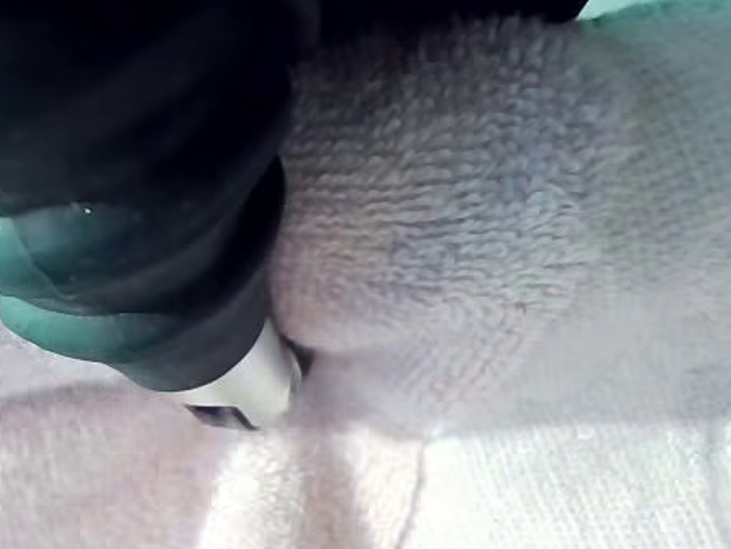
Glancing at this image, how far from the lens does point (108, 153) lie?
0.167 ft

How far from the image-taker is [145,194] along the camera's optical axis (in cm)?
5.7

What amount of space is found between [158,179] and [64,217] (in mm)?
12

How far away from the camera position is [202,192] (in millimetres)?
60

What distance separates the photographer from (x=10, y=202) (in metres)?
0.050

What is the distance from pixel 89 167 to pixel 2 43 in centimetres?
1.4

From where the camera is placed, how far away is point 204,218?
6.2 centimetres

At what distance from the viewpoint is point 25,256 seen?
56mm

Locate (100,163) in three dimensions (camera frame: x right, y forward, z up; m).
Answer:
(-0.029, 0.051, 0.012)

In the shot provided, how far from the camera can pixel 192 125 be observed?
0.056 metres

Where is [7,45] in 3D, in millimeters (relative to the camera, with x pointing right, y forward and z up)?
(-31, 40, 20)

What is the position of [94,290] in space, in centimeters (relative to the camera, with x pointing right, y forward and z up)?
(-3.6, 6.1, -0.2)

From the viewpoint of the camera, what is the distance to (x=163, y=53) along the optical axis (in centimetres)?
4.8

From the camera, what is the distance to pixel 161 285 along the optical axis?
6.5 centimetres
